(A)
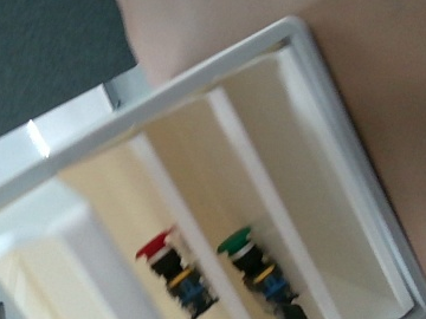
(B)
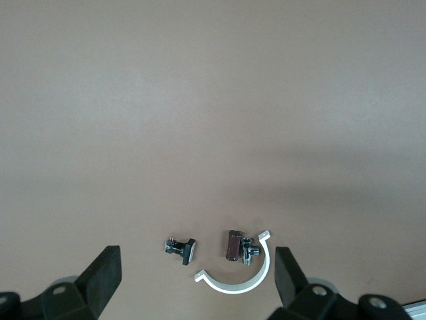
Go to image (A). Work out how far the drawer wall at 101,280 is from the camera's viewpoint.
Approx. 14.3 cm.

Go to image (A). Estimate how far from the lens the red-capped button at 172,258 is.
Approx. 40.6 cm.

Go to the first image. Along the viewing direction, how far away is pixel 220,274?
Approx. 33.9 cm.

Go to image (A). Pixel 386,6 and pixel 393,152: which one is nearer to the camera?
Pixel 386,6.

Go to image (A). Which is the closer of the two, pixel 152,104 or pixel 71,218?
Pixel 71,218.

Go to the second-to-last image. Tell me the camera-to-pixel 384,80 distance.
Approx. 31.8 cm.

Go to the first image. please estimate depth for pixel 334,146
Approx. 37.5 cm.

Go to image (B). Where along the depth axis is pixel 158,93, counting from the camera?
Approx. 55.2 cm.

